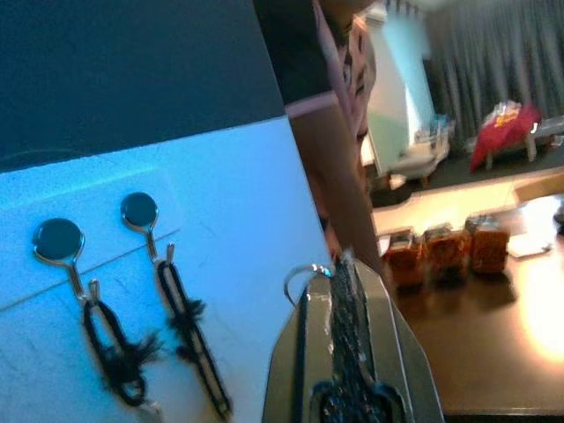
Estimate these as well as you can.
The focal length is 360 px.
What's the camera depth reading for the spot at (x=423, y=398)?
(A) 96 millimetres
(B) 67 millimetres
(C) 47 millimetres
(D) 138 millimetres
B
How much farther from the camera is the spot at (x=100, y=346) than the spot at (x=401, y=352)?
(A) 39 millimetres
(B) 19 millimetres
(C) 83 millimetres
C
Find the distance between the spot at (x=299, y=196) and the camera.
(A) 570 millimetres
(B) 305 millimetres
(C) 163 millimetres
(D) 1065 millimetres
B
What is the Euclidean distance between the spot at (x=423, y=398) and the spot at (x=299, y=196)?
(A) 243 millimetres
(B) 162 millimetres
A
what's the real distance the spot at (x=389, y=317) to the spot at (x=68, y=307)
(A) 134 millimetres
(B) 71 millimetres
A
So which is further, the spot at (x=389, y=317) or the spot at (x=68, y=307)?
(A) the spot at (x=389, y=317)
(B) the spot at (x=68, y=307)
B
